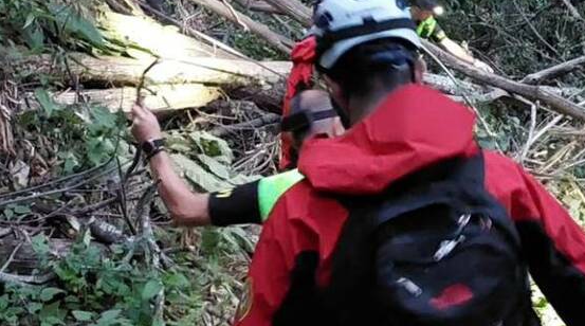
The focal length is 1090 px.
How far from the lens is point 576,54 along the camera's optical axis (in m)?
9.33

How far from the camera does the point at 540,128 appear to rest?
6.35 m

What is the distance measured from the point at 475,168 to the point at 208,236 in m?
2.85

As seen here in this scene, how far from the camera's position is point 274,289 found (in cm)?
198

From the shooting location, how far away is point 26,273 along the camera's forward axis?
186 inches

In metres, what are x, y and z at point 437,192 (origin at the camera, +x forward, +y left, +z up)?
(1.89, -0.25, -0.05)

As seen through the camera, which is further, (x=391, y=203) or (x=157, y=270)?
(x=157, y=270)

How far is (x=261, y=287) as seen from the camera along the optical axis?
2.00m

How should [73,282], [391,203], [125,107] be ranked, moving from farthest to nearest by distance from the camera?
[125,107]
[73,282]
[391,203]

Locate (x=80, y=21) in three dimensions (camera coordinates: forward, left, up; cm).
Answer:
(575, 111, 74)

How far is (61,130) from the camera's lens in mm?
5182

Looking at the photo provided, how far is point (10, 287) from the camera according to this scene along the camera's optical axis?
440 centimetres

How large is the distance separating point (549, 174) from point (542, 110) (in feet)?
3.88

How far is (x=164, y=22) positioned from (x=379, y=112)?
16.7 ft

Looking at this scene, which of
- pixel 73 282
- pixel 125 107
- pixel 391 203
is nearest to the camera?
pixel 391 203

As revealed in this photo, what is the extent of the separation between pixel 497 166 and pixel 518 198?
0.07 m

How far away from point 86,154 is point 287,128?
6.71 feet

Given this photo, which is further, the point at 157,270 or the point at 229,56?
the point at 229,56

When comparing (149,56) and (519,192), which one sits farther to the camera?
(149,56)

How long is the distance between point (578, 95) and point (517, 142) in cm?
99

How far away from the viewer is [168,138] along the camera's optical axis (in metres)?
5.38

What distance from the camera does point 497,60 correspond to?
9244mm

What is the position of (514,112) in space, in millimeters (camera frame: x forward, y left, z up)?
(6967, -1428, 323)
